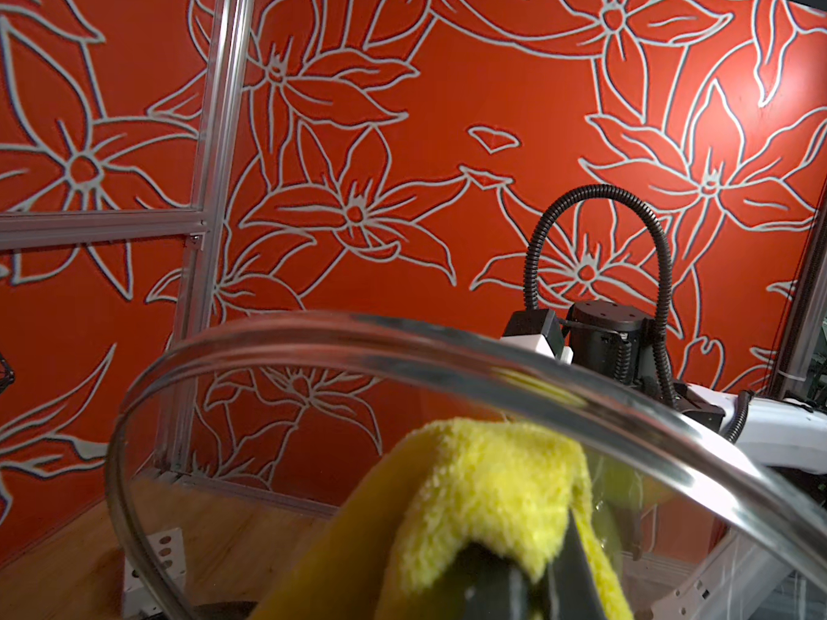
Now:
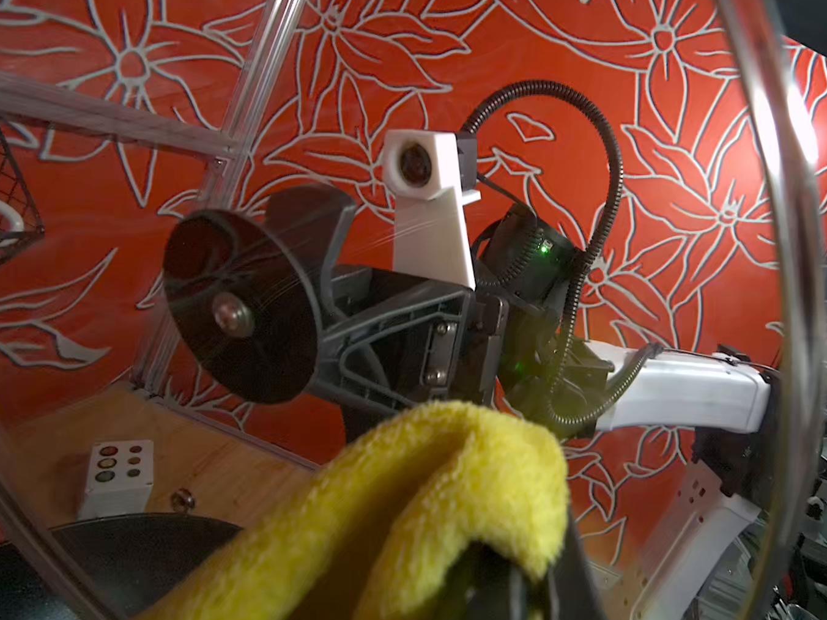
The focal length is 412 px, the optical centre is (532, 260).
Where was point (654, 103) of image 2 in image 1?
[615, 86]
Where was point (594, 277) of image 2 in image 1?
[586, 276]
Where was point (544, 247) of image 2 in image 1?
moved
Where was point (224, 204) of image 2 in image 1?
[209, 277]
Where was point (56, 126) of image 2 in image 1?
[21, 249]
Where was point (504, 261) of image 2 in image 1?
moved
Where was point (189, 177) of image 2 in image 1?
[169, 259]
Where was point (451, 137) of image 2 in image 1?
moved
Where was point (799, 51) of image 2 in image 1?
[757, 0]
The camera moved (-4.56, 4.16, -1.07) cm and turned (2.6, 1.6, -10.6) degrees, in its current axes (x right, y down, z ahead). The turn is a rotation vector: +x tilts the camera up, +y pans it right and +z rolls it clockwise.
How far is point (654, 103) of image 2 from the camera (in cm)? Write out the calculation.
Same point in image 1: (615, 86)
Lens distortion: small, but non-square pixels can throw off triangulation
Depth by eye ≈ 68.9 cm
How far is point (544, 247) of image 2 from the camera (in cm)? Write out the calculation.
Same point in image 1: it moved, so can't triangulate
Depth by eye ≈ 29.8 cm
